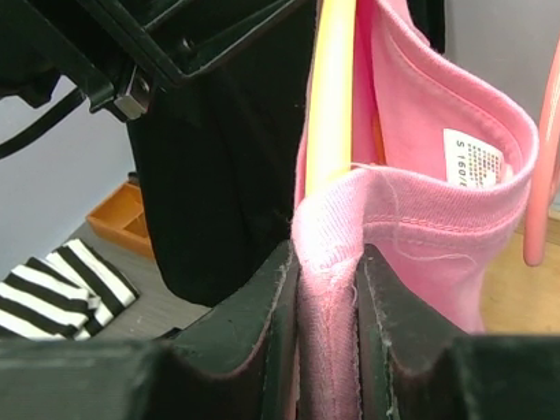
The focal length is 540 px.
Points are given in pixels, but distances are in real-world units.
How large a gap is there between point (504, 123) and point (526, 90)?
0.563 meters

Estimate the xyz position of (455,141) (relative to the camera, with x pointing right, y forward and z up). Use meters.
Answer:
(0.063, 0.188, 0.025)

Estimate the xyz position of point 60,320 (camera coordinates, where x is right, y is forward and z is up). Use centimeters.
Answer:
(-30.2, 78.6, -15.4)

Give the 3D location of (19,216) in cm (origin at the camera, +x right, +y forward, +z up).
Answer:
(-41.8, 91.4, -1.0)

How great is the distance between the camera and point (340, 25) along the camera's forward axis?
0.534ft

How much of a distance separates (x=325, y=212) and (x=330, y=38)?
6.3 cm

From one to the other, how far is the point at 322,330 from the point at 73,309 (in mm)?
754

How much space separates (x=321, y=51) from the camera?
6.16 inches

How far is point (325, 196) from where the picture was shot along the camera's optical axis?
0.126 metres

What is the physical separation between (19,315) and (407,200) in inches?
31.29

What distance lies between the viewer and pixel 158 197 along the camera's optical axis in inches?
17.20

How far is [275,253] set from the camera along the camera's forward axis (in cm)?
13.3

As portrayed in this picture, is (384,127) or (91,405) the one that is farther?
(384,127)

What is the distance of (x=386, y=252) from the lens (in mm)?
157

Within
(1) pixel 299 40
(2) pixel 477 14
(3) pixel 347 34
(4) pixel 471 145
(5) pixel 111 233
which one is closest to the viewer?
(3) pixel 347 34

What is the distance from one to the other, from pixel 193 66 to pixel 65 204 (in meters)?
0.860

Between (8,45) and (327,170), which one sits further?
(8,45)

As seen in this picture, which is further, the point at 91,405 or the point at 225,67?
the point at 225,67

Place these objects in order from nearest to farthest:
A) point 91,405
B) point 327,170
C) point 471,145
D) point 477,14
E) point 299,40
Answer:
point 91,405
point 327,170
point 471,145
point 299,40
point 477,14

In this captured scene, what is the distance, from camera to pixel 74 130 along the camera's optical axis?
0.981m

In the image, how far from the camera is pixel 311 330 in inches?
4.53

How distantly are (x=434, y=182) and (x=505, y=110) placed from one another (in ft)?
0.172

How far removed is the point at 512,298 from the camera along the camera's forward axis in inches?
25.47
